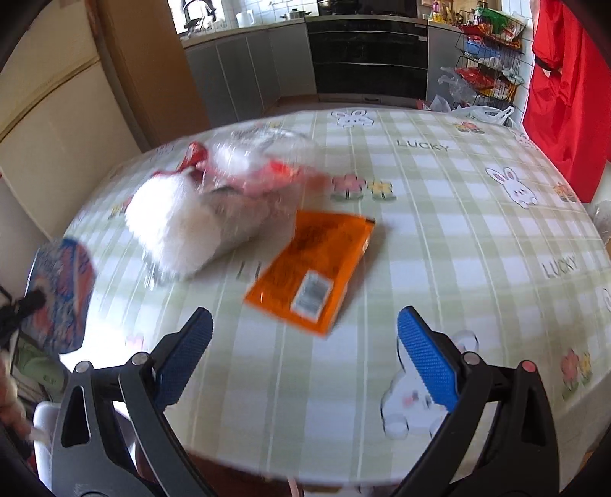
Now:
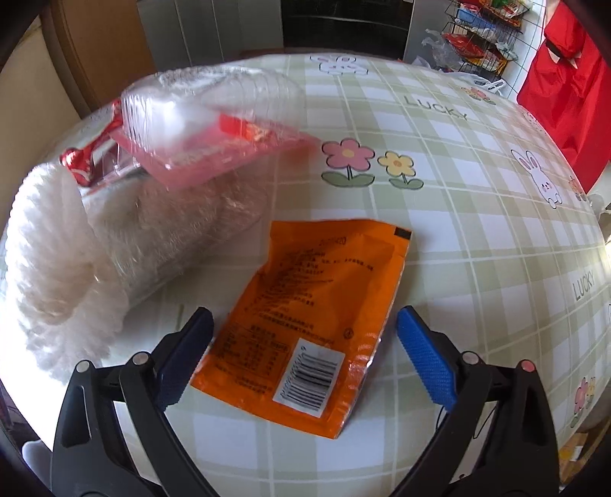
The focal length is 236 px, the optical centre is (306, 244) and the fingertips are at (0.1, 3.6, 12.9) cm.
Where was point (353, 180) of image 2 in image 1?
[349, 198]
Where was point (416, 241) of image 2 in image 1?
[384, 229]
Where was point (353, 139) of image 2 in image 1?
[352, 174]
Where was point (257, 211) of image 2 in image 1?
[290, 212]
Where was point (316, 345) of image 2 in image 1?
[317, 273]
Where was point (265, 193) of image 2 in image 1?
[296, 203]
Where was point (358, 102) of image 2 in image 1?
[360, 148]
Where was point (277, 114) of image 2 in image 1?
[303, 160]
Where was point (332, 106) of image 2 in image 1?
[343, 151]
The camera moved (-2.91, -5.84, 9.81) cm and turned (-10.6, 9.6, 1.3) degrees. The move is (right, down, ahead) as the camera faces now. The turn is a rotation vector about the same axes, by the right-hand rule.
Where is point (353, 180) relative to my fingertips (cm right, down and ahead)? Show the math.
In image 1: (349, 198)
Lens distortion: small
Corrected for the turn = (349, 198) rotated by (10.6, -9.6, -1.3) degrees = (309, 151)
Disparity in x = 309 − 353 = -44 px
Pixels from centre = 309 − 306 = 3 px
Depth = (focal length × move right − pixels from centre × move ahead) / disparity = (236 × (-2.91) − 3 × 9.81) / (-44) = (-686.76 − 29.43) / (-44) = -716.19 / (-44) = 16.3 cm
Right of the camera ≈ 3.4 cm
Down from the camera ≈ -4.6 cm
Offset = (right, down, depth) − fingertips = (3.4, -4.6, 16.3) − (0.1, 3.6, 12.9) = (3.3, -8.2, 3.4) cm
Between the fingers? no
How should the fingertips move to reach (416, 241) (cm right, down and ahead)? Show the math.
In image 1: (384, 229)
Lens distortion: small
Corrected for the turn = (384, 229) rotated by (10.6, -9.6, -1.3) degrees = (343, 184)
Disparity in x = 343 − 416 = -73 px
Pixels from centre = 343 − 306 = 37 px
Depth = (focal length × move right − pixels from centre × move ahead) / disparity = (236 × (-2.91) − 37 × 9.81) / (-73) = (-686.76 − 362.97) / (-73) = -1049.73 / (-73) = 14.4 cm
Right of the camera ≈ 7.3 cm
Down from the camera ≈ -0.2 cm
Offset = (right, down, depth) − fingertips = (7.3, -0.2, 14.4) − (0.1, 3.6, 12.9) = (7.2, -3.8, 1.5) cm
Between the fingers? no
